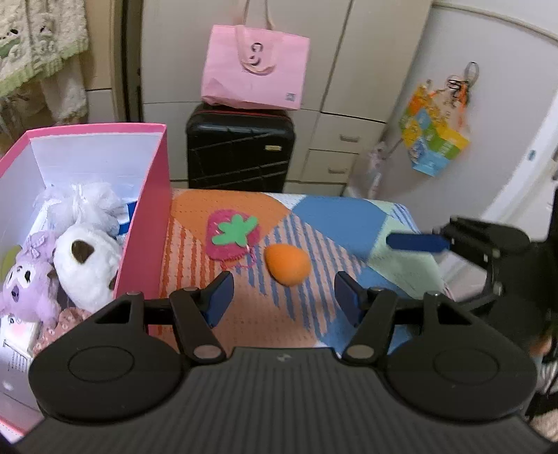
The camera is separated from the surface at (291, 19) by 0.70m.
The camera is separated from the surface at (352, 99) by 0.98m.
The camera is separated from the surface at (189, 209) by 0.32m.
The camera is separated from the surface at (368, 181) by 1.16m.
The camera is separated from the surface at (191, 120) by 0.75m.
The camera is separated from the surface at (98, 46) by 0.66m.
